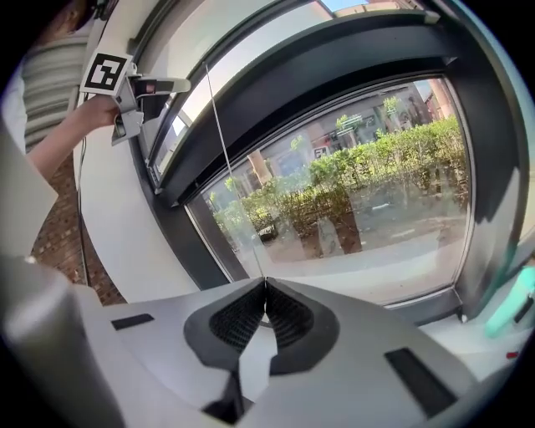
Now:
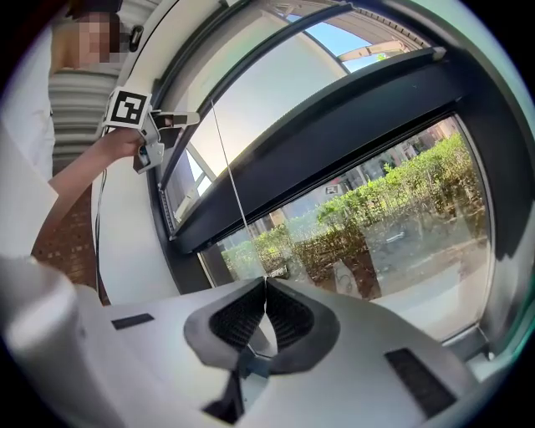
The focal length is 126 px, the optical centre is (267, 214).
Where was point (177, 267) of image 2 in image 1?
[166, 222]
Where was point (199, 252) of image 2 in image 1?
[186, 205]
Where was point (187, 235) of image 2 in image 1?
[173, 186]
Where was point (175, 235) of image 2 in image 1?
[160, 187]
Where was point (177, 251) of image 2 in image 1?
[164, 205]
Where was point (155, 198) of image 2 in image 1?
[138, 157]
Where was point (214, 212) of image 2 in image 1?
[199, 151]
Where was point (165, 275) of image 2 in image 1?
[154, 232]
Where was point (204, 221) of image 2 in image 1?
[189, 164]
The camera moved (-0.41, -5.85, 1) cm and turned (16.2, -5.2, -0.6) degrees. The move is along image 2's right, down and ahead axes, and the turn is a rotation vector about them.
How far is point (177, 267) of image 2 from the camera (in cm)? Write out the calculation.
Same point in image 1: (166, 222)
Lens distortion: too large to triangulate
Depth by eye ≈ 38.8 cm
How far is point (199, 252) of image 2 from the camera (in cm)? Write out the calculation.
Same point in image 1: (186, 205)
Lens distortion: too large to triangulate
Depth by eye ≈ 46.3 cm
